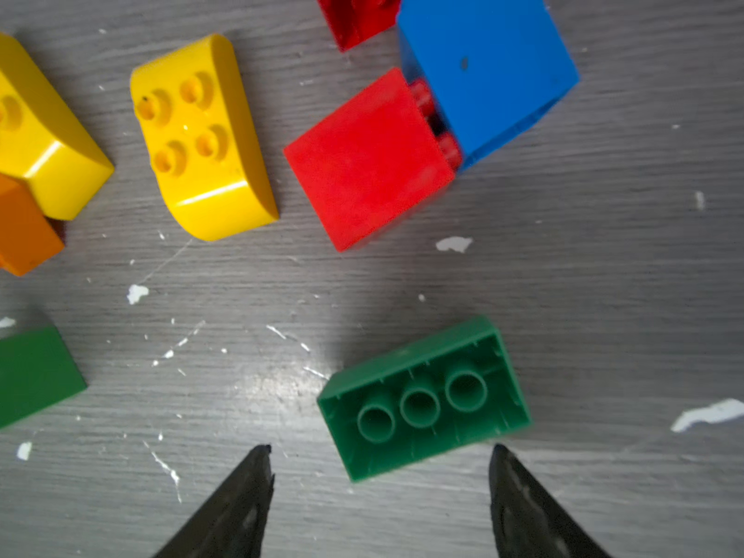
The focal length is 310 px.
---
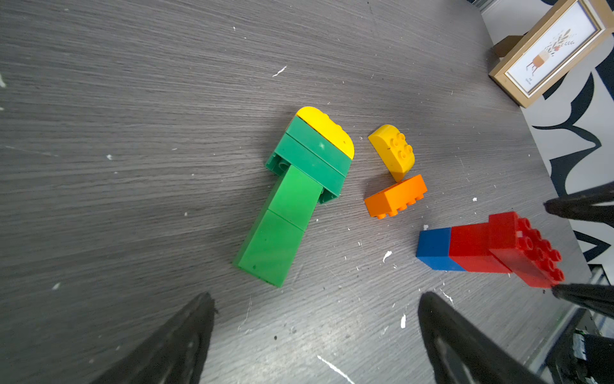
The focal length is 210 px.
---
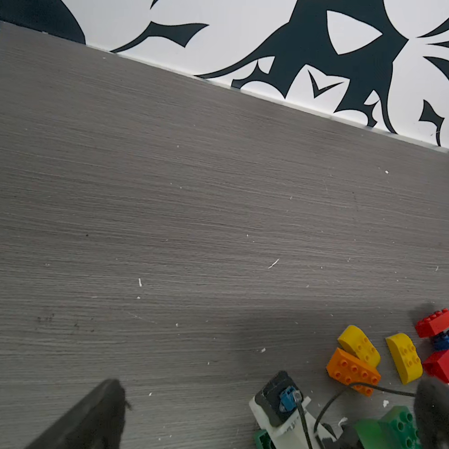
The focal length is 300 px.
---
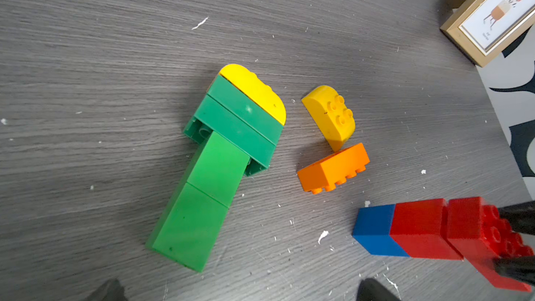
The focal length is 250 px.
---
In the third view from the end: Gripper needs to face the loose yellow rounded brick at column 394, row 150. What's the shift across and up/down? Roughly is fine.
0.09 m to the right; 0.01 m up.
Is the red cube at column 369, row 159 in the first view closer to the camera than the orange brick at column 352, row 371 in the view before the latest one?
Yes.
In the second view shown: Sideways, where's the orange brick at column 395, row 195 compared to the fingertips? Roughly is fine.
0.08 m to the right.
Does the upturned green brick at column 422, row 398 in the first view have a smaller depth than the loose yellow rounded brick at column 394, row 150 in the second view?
Yes.
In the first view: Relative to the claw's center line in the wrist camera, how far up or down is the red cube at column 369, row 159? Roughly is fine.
0.08 m up.
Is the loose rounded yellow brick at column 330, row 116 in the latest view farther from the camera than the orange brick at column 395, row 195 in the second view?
Yes.
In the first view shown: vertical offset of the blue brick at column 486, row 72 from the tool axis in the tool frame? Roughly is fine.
0.10 m up.
